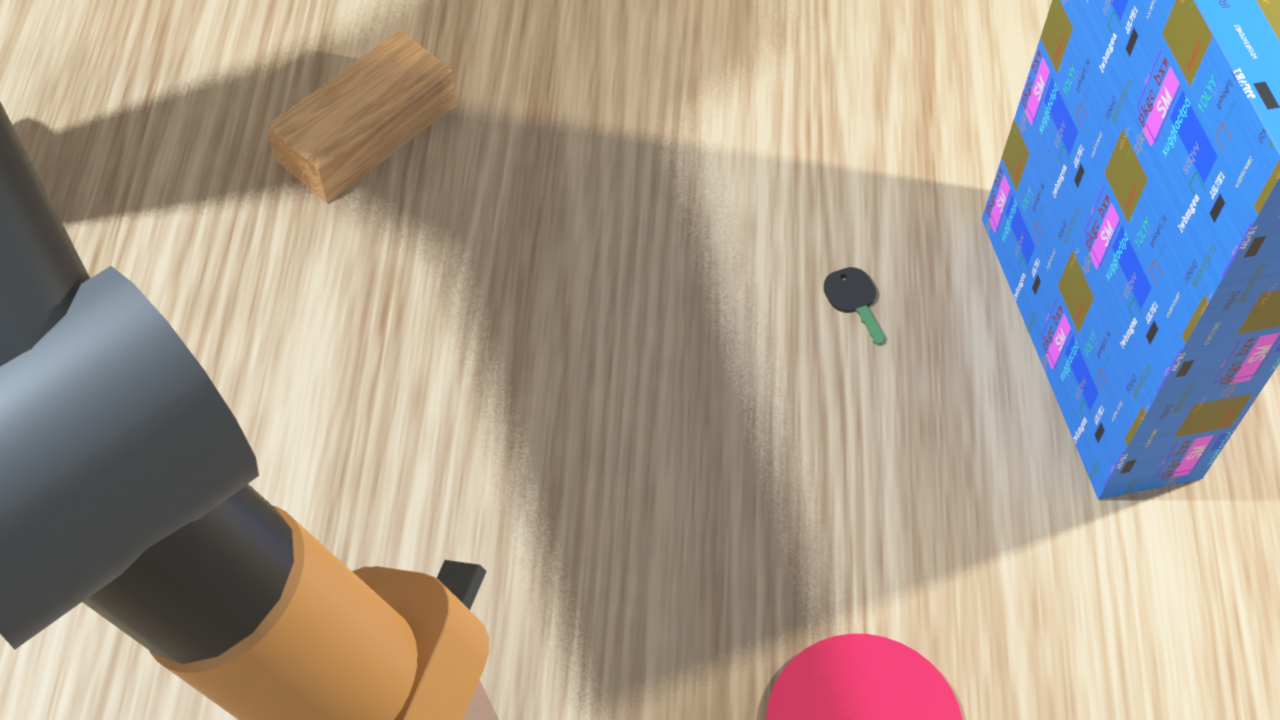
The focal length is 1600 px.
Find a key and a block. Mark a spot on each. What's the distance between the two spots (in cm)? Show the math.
Key: at (853, 297), depth ≈ 92.1 cm
Block: at (362, 115), depth ≈ 94.8 cm
Difference across the image ≈ 30.7 cm
Depth difference = 94.8 - 92.1 = 2.7 cm
Straight-line distance = √(difference across the image² + depth difference²) = √(30.7² + 2.7²) = 30.8 cm
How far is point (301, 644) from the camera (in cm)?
46.8
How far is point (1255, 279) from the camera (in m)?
0.689
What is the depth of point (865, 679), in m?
0.798
